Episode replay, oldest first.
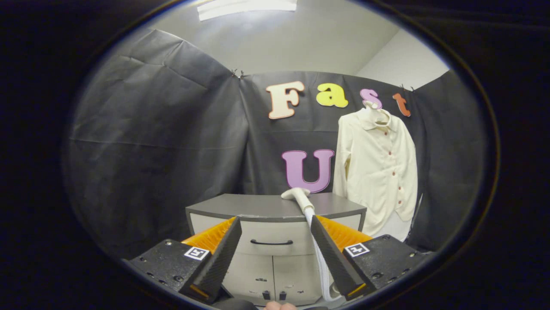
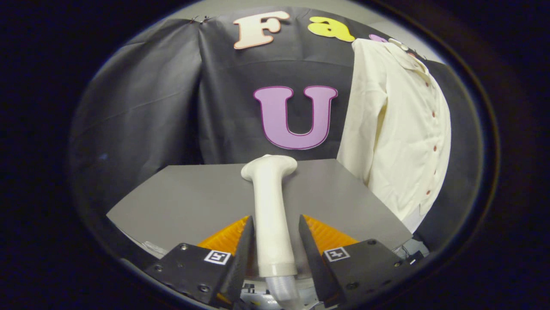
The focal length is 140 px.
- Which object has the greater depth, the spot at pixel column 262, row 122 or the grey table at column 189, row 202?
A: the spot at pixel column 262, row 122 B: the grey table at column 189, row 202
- A
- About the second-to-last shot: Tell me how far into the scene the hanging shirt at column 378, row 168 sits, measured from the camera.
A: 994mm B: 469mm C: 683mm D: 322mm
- B
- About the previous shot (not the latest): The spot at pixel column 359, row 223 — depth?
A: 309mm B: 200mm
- A
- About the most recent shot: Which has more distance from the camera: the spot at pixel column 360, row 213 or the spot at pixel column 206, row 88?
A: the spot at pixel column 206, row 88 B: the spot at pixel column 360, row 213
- A
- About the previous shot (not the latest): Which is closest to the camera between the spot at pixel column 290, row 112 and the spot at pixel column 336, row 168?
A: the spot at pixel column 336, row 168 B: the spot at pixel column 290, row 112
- A
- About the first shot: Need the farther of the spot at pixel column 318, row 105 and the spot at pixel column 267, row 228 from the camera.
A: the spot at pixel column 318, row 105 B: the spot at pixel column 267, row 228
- A
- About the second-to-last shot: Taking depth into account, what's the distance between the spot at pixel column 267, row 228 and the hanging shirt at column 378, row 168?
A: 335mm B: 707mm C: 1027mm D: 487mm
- D
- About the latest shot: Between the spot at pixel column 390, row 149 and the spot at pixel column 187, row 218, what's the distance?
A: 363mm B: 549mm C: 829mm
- A
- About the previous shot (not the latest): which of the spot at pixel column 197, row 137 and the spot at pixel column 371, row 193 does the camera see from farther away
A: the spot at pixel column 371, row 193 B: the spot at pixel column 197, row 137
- B
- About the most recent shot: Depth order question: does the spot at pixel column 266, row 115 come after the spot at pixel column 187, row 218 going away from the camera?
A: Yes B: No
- A
